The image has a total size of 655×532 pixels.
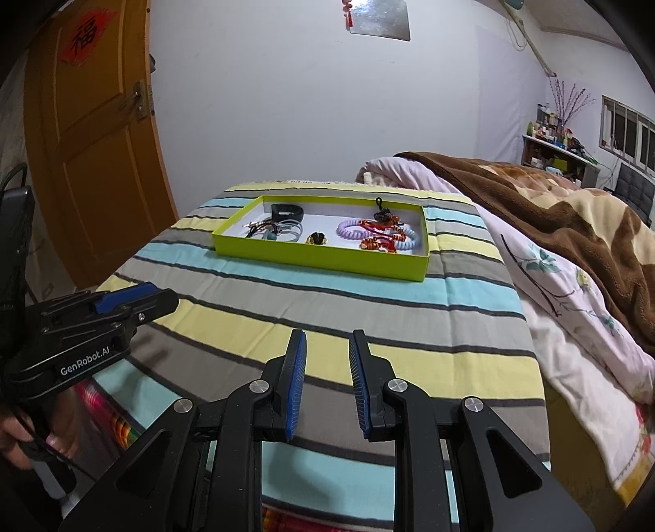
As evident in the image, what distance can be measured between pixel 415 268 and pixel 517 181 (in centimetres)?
81.4

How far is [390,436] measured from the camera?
0.217 ft

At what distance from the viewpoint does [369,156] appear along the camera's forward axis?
140.3 centimetres

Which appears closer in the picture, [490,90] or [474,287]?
[474,287]

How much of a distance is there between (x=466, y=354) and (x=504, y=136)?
7.331ft

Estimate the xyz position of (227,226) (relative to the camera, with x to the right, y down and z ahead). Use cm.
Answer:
(-14.6, -7.2, 35.1)

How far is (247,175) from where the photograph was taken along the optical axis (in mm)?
1308

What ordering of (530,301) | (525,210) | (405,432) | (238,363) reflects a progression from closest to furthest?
(405,432)
(238,363)
(530,301)
(525,210)

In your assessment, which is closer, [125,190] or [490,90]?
[125,190]

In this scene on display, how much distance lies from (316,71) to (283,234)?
1229 mm

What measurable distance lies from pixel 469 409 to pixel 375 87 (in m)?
1.57

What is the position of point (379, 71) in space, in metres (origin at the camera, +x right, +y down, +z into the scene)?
(0.309, -1.174, 1.078)

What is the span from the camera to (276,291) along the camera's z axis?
27.0 centimetres

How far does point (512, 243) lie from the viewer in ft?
1.30

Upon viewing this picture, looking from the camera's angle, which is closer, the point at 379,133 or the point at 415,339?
the point at 415,339

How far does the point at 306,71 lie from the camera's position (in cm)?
101.7

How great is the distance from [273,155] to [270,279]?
1.22m

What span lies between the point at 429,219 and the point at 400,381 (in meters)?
0.37

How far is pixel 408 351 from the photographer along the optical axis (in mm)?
200

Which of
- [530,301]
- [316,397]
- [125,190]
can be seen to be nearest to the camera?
[316,397]

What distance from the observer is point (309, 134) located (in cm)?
125.0

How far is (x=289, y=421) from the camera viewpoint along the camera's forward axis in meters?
0.07

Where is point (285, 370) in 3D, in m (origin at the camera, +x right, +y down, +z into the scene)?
(-0.015, 0.036, 0.089)
